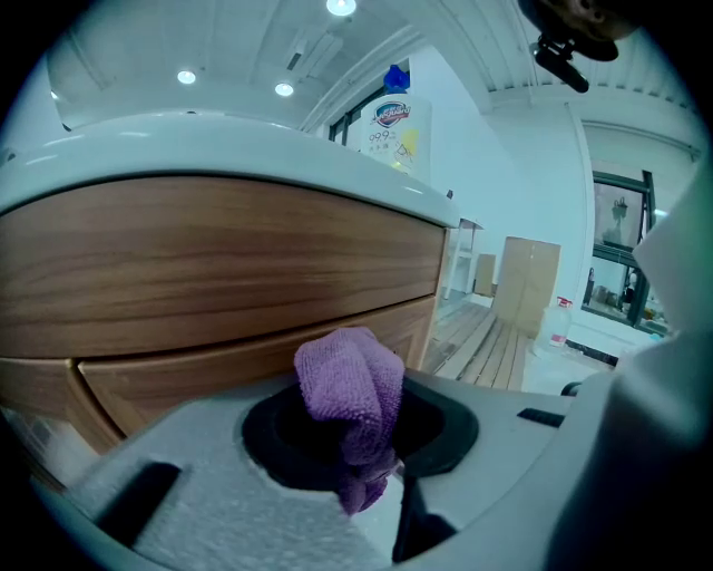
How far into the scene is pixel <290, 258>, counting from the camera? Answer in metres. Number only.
0.075

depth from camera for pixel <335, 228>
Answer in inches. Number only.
3.4

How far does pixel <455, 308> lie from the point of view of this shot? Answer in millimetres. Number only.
1423

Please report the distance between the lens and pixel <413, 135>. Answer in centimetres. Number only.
14.5

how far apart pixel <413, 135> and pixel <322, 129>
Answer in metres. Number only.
6.244

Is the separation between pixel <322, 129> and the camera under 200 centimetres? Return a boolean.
false

